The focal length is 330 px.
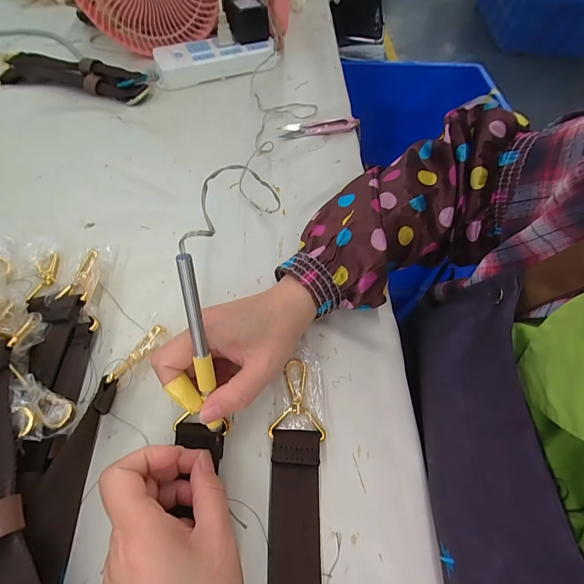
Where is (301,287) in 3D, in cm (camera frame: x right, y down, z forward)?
(0.7, -0.3, 25.7)

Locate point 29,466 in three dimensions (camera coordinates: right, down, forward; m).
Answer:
(-0.170, 0.113, 0.214)

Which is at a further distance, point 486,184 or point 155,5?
point 155,5

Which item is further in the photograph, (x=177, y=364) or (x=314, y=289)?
(x=314, y=289)

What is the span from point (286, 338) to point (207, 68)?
47.8 cm

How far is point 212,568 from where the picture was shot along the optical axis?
16.6cm

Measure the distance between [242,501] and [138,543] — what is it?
0.270 ft

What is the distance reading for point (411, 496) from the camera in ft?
0.752

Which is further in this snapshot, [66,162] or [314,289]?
[66,162]

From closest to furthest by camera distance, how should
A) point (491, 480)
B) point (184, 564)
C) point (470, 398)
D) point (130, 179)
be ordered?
point (184, 564), point (491, 480), point (470, 398), point (130, 179)

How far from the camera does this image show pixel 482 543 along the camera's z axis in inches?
7.17

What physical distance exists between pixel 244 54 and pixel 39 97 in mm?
304

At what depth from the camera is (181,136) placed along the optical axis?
17.35 inches

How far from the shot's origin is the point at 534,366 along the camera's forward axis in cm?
20.0

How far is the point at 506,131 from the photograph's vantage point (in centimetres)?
26.9

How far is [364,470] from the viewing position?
0.786 feet

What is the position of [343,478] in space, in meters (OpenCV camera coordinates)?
(0.037, 0.134, 0.237)

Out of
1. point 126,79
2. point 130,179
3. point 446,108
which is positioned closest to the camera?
point 130,179

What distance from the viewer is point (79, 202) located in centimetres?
37.2

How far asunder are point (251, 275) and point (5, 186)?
32.2cm

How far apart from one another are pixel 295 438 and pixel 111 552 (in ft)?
0.405

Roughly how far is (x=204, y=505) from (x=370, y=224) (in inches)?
8.73

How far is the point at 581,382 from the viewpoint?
16.7 centimetres
